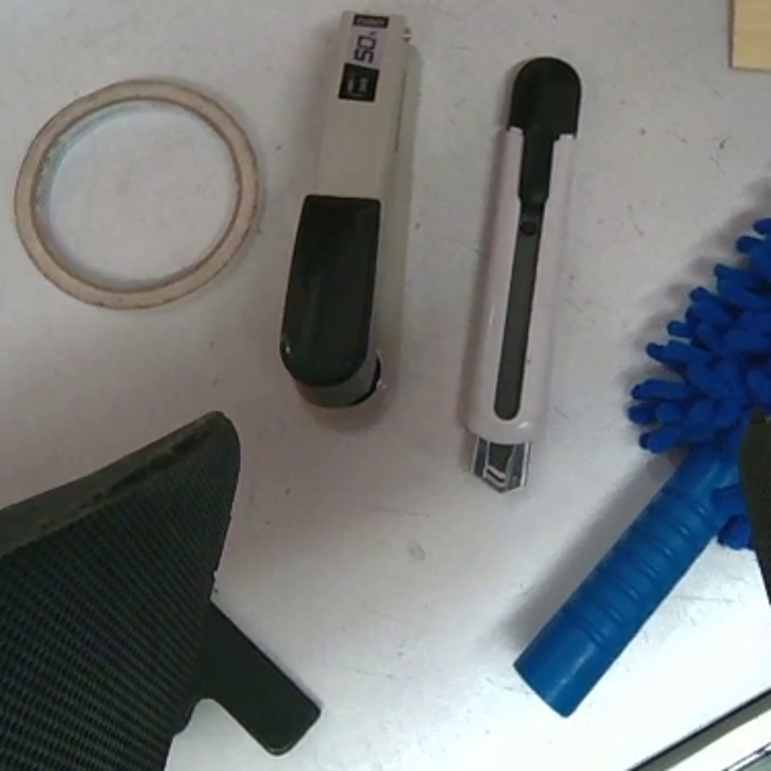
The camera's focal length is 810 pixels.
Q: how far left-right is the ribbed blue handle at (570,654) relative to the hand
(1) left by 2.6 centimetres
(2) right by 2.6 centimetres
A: 2
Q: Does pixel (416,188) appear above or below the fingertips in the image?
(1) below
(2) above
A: 2
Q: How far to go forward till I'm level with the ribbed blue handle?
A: 0.7 centimetres.
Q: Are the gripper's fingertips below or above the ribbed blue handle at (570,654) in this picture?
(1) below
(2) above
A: 2
